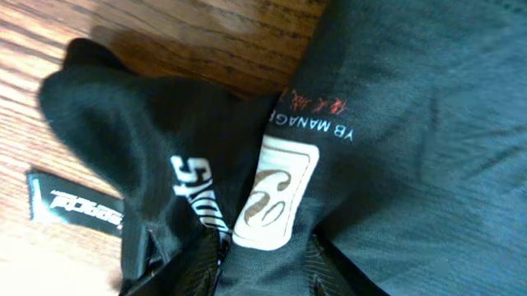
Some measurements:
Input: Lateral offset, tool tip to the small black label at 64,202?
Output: left: 9.2 centimeters
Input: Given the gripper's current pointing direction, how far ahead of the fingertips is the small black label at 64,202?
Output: 2.8 centimeters
